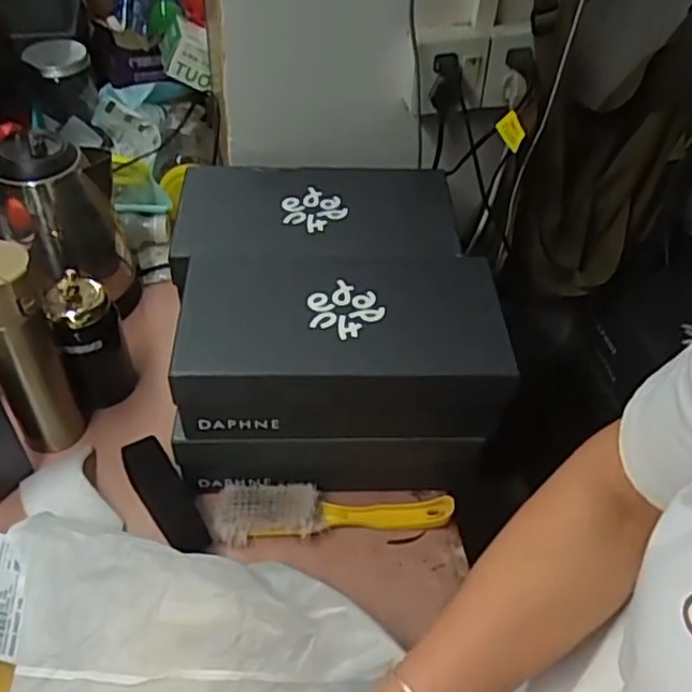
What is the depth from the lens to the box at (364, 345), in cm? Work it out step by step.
Opposite edges: (170, 365), (517, 365)
Actual size across the view ≈ 33.2 cm
Apparent size = 517 - 170 = 347 px
Focal length ≈ 690 px
Distance from the camera = focal length × actual size / apparent size = 690 × 33.2 / 347 = 66.0 cm
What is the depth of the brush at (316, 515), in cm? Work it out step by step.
Opposite edges: (207, 519), (453, 498)
Actual size across the view ≈ 24.6 cm
Apparent size = √((453 - 207)² + (519 - 498)²) = 247 px
Distance from the camera = focal length × actual size / apparent size = 690 × 24.6 / 247 = 68.7 cm
